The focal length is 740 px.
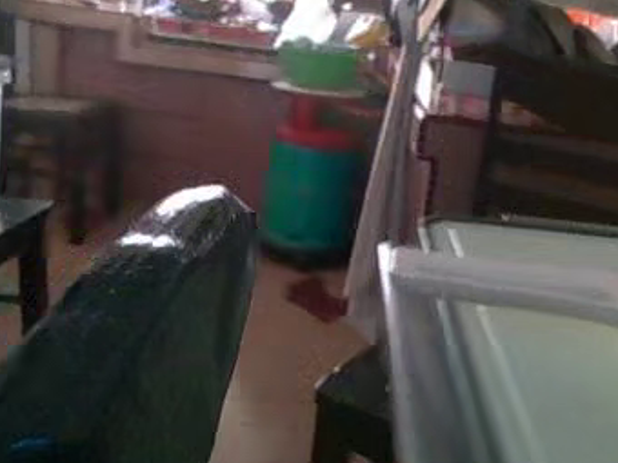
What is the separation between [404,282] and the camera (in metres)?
0.31

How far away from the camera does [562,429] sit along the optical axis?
28.2 centimetres

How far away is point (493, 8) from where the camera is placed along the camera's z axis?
117.5 centimetres

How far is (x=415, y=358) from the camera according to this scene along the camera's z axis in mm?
384

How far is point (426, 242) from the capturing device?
514mm

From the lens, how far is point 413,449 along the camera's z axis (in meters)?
0.31

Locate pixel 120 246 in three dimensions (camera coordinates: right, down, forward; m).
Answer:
(-0.019, 0.001, 0.081)

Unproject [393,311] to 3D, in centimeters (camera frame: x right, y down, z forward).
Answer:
(5.1, 4.7, 44.1)

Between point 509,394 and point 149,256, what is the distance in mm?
254

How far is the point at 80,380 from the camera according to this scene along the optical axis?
65 millimetres

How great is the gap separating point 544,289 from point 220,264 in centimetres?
24.9

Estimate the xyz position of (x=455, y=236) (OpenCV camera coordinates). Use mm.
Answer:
(106, 4, 528)

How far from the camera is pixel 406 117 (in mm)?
1399

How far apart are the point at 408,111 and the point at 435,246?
924mm

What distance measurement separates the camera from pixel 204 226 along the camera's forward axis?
8.6cm
